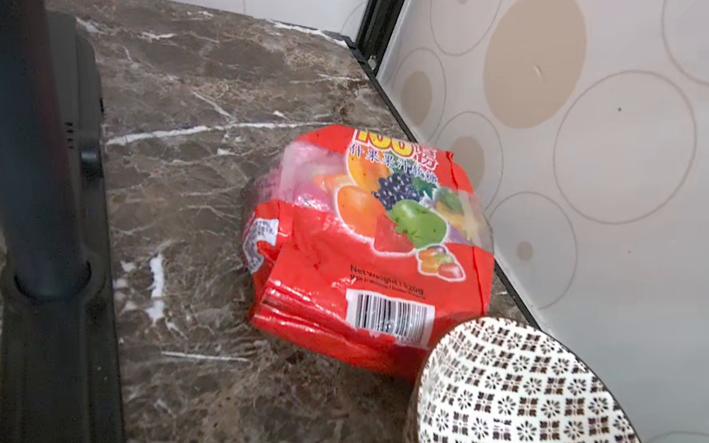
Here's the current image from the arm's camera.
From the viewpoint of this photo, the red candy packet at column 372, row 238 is 23.2 centimeters away.
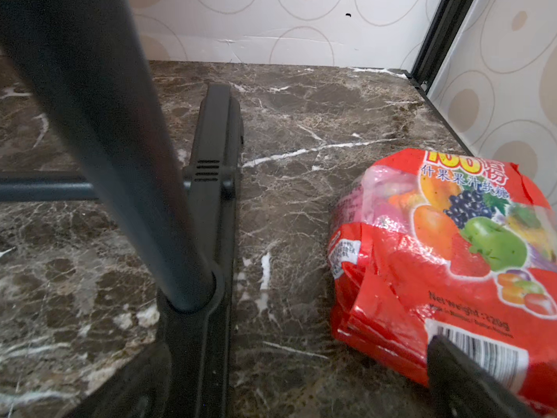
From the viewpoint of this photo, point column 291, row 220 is 21.2 centimeters away.
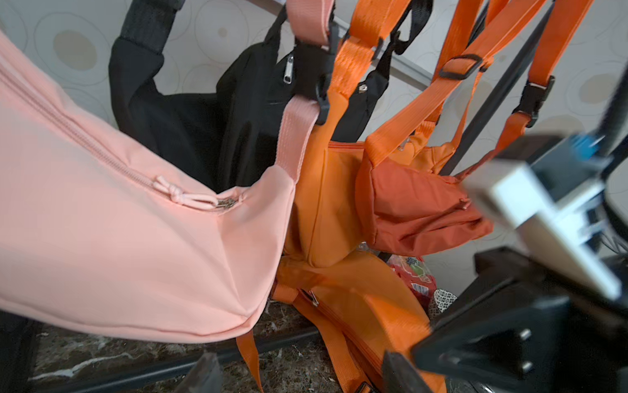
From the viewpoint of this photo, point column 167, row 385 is 31.8 centimeters away.
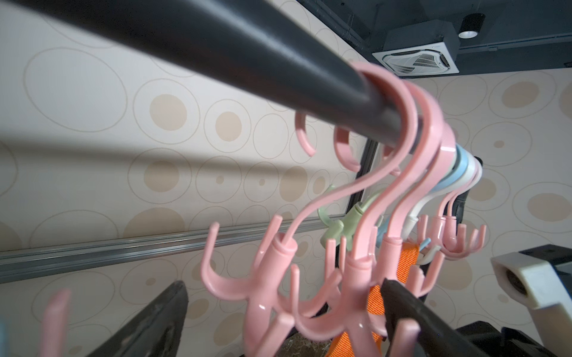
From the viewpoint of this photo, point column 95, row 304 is 37.8 centimeters away.
